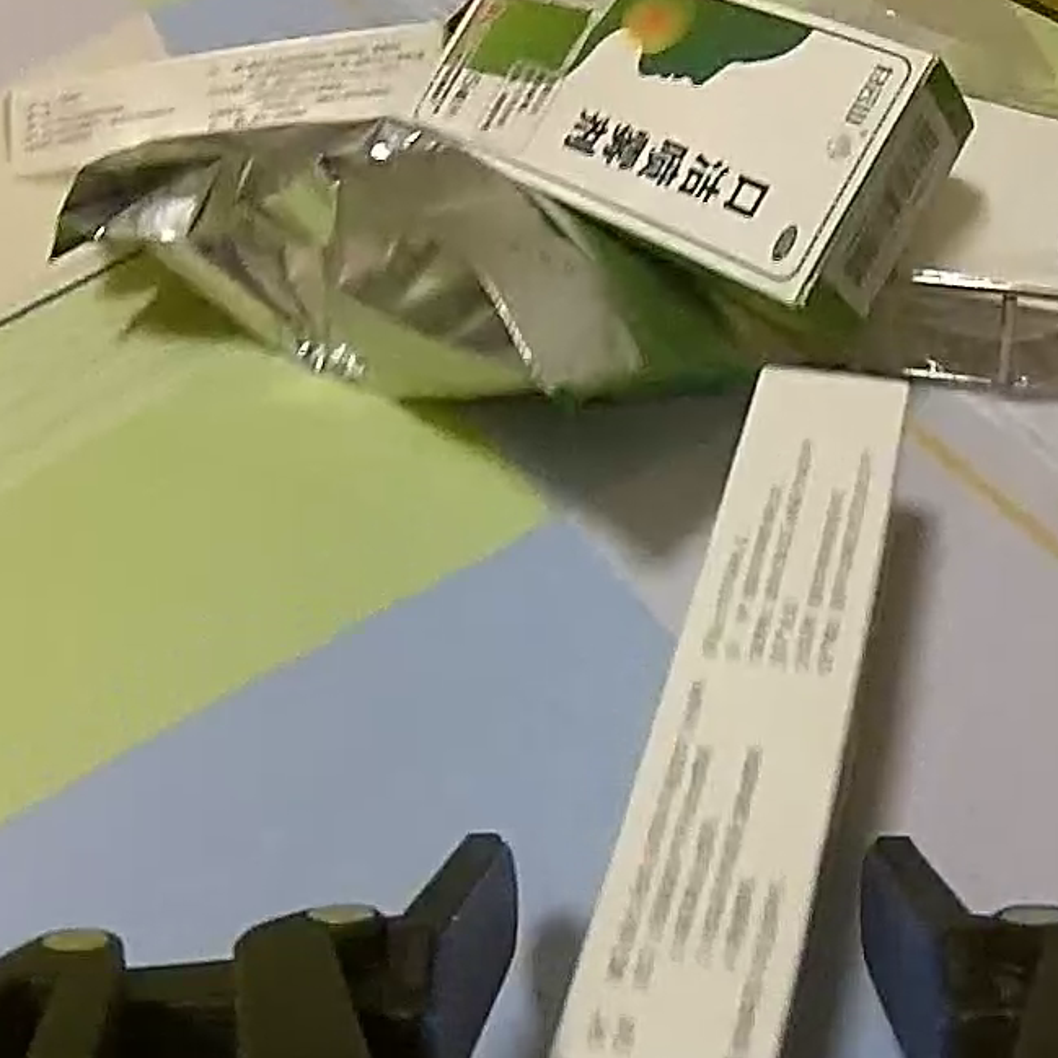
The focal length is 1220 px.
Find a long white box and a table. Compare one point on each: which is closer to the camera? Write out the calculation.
Long white box: pixel (755, 734), depth ≈ 15.8 cm
Table: pixel (87, 571), depth ≈ 24.5 cm
Depths: 15.8 < 24.5
Answer: long white box
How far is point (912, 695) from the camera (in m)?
0.211
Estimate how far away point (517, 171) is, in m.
0.241
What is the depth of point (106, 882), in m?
0.197
